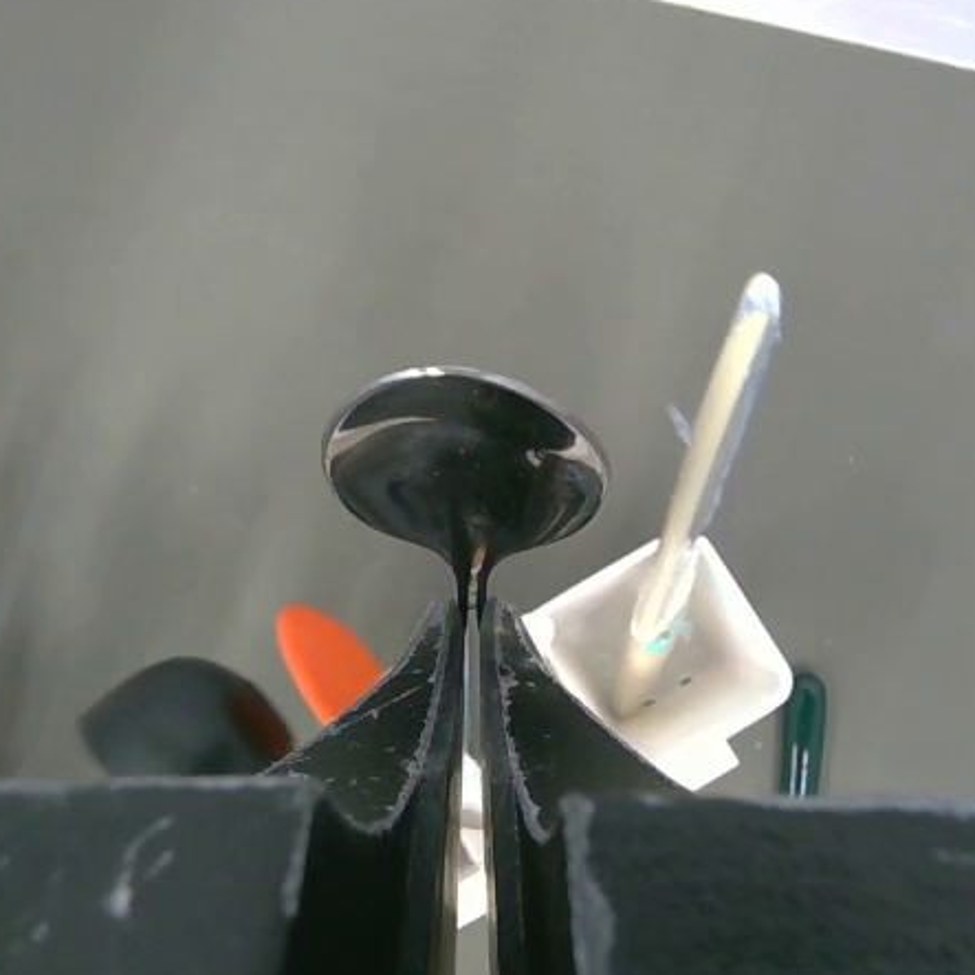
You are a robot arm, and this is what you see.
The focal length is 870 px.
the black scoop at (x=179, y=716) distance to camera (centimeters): 18.0
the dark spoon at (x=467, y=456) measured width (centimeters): 3.9
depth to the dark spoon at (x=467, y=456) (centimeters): 14.0
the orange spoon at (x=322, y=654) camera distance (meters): 0.190
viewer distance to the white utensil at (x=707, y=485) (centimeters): 15.9
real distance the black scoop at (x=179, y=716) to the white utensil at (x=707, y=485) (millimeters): 118
